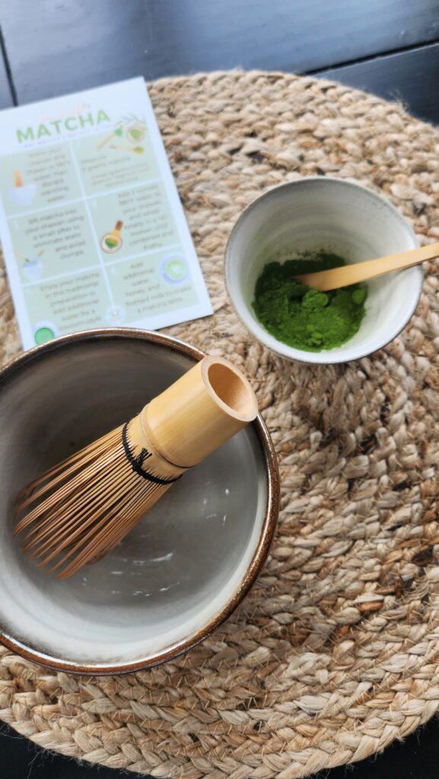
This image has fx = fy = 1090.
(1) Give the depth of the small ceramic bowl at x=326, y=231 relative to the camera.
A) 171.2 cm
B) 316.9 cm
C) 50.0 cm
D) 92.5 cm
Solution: C
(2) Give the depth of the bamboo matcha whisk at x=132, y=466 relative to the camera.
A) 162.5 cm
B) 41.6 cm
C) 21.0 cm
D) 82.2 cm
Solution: B
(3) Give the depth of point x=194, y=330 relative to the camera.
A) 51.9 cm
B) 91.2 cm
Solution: A
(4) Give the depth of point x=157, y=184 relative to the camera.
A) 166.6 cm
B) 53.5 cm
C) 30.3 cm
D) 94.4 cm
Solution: B
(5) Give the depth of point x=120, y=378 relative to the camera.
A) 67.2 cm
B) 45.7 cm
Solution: B
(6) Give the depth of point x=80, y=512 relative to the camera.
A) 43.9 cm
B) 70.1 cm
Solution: A
